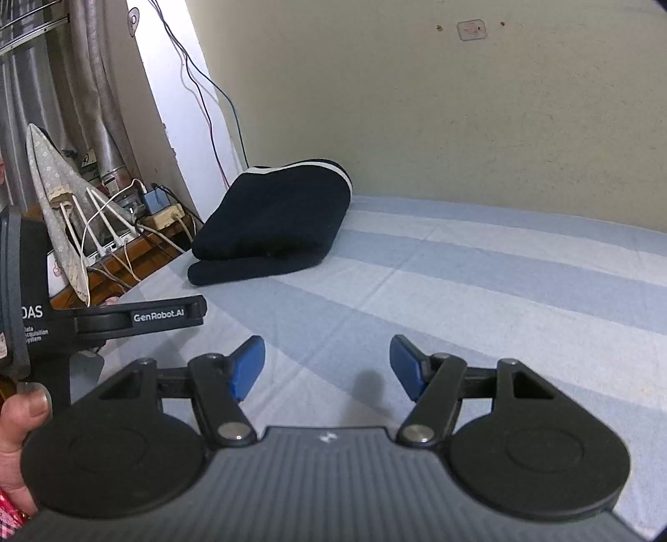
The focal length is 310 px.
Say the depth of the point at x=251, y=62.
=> 450 mm
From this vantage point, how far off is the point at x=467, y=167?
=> 328 mm
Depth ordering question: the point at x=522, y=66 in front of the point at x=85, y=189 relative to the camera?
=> yes
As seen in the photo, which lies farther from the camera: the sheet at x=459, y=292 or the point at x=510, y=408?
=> the sheet at x=459, y=292
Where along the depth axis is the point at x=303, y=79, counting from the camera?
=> 410 mm
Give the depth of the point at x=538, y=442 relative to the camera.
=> 46 mm
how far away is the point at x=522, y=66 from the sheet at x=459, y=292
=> 241 mm
